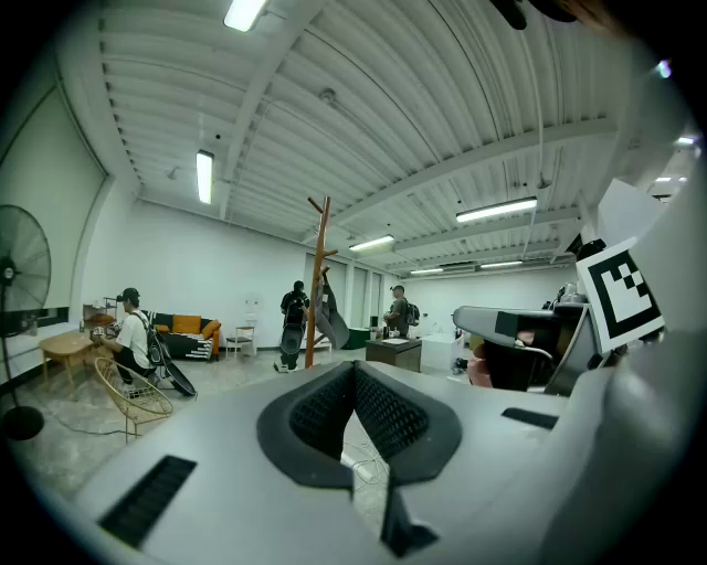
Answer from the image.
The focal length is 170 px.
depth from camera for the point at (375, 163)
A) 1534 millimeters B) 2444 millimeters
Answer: B
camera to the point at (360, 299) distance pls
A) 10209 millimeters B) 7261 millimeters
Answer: B
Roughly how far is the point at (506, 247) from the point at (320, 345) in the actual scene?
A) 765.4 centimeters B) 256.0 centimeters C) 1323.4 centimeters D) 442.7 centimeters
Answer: A
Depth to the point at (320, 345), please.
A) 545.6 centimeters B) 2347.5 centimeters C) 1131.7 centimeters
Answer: A
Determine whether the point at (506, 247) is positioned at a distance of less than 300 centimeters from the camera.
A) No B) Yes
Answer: A
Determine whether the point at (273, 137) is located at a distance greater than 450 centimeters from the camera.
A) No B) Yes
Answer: A
